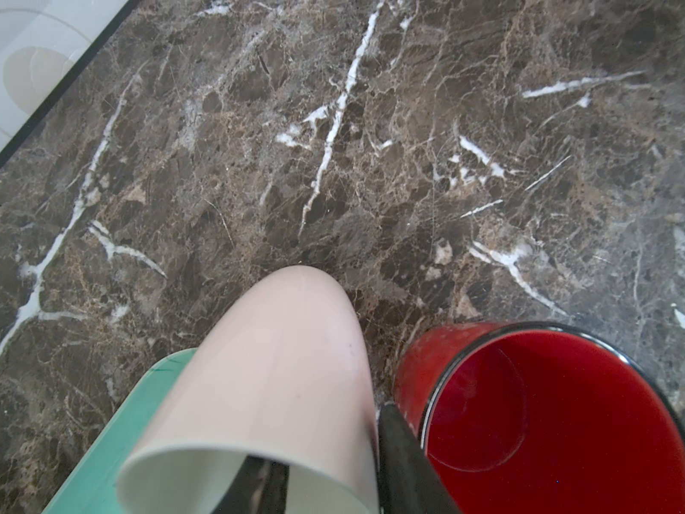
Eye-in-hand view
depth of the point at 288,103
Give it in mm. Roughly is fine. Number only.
215
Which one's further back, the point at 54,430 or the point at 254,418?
point at 54,430
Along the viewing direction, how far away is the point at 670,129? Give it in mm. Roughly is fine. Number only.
202
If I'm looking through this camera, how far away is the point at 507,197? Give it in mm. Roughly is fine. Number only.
198
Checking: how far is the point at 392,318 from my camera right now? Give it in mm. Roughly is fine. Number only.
188
